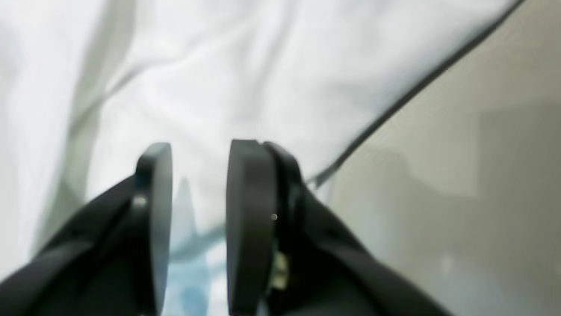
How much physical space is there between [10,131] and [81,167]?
3.5cm

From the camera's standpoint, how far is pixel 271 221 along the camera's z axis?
83mm

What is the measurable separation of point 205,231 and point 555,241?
5.53 inches

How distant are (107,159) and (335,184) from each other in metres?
0.10

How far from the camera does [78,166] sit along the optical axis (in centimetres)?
16.4

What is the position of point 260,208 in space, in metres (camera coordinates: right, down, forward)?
(-0.004, 0.010, 0.083)

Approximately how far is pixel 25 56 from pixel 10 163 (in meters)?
0.05

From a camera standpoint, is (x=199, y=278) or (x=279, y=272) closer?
(x=279, y=272)

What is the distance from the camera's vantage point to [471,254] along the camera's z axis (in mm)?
174

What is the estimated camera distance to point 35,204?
0.15m

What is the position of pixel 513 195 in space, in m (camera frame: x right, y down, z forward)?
(0.093, 0.016, 0.179)

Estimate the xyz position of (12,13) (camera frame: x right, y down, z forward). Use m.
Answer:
(-0.114, -0.062, 0.163)

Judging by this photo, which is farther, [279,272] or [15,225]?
[15,225]

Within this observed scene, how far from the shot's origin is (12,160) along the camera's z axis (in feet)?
0.53

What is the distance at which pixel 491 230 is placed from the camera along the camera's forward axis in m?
0.18

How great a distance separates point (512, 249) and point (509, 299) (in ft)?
0.07

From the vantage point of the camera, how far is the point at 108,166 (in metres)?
0.17

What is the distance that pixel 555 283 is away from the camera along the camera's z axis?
17.4 centimetres

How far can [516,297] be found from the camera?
0.17 meters
